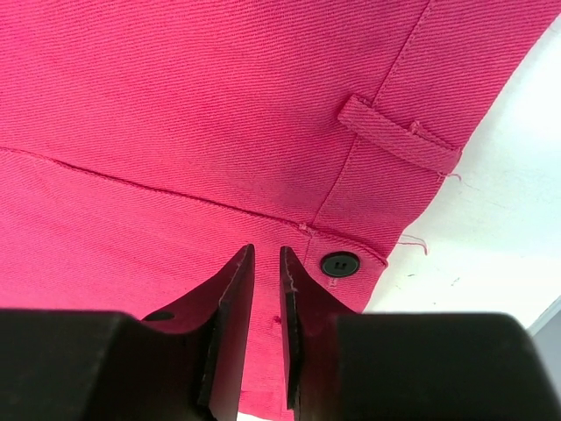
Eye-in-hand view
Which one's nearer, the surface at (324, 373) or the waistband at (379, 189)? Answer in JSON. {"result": "surface at (324, 373)"}
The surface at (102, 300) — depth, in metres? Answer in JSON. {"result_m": 0.246}
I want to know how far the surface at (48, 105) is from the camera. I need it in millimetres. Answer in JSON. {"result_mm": 167}
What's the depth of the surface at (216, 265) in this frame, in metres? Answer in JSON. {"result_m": 0.202}
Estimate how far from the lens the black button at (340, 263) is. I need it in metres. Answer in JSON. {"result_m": 0.181}
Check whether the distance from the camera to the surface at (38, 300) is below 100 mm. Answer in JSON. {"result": false}
